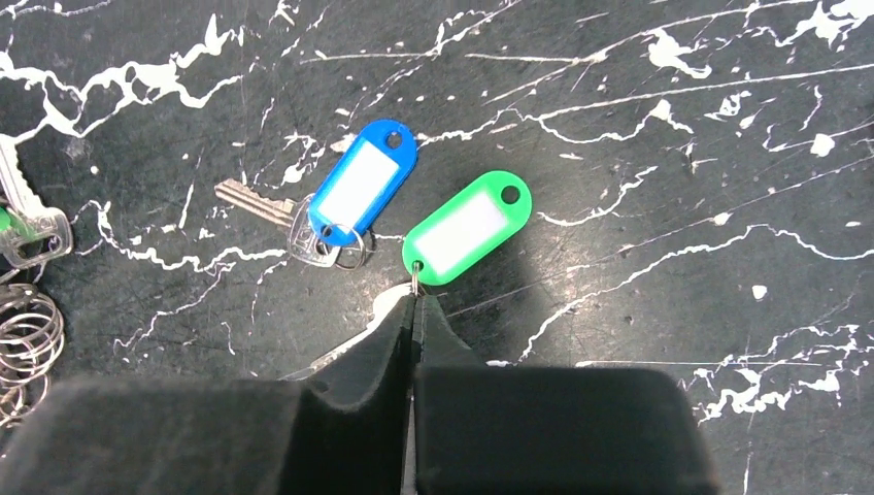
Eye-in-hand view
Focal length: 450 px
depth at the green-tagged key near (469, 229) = 150 millimeters
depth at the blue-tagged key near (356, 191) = 153 millimeters
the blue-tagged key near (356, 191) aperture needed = 22 millimeters
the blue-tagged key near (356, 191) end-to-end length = 49 millimeters
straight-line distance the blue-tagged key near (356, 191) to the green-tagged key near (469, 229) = 41 millimeters
